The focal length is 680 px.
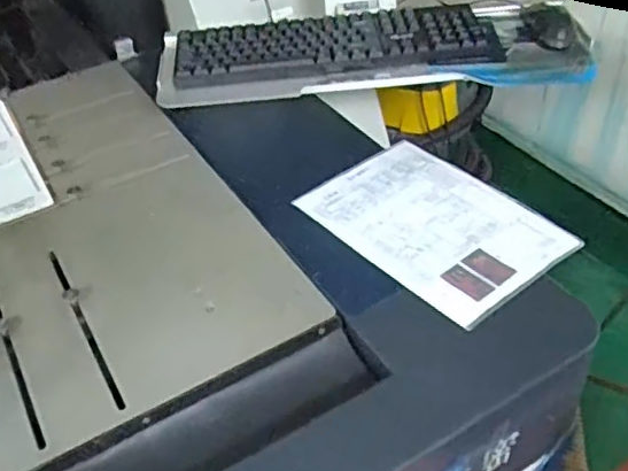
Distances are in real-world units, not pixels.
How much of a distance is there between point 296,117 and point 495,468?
0.647m

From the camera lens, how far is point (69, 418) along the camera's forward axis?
658mm

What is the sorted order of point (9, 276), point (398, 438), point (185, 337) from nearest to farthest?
1. point (398, 438)
2. point (185, 337)
3. point (9, 276)

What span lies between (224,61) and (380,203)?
28.6 cm

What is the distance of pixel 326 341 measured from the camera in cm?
73.7

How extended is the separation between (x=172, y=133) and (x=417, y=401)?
0.577 metres

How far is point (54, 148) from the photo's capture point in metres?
1.003

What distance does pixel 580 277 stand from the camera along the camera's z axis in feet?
6.193

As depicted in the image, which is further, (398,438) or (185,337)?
(185,337)

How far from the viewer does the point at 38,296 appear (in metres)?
0.784

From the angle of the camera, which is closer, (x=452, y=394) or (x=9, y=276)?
(x=452, y=394)

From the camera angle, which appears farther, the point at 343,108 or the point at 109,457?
the point at 343,108

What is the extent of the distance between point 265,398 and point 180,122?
52.8 cm

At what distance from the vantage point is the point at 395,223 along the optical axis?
0.859 meters

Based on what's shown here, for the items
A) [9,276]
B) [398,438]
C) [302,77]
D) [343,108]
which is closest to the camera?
[398,438]

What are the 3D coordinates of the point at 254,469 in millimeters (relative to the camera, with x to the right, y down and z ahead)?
(-55, 213, 624)

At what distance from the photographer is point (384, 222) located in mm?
860

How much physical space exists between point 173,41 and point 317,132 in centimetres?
28.3

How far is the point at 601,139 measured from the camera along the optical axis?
174.2 centimetres

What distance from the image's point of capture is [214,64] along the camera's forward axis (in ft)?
3.005

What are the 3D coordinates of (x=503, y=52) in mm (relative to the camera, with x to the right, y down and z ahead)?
(255, -247, 915)

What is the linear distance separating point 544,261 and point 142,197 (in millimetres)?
513

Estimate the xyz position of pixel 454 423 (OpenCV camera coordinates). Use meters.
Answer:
(0.132, 0.177, 0.643)
